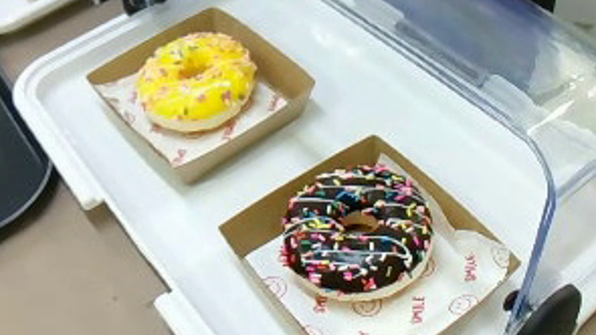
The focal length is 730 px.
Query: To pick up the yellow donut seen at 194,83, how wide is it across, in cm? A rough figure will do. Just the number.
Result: 9
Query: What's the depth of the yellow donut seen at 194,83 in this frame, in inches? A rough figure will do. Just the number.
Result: 22
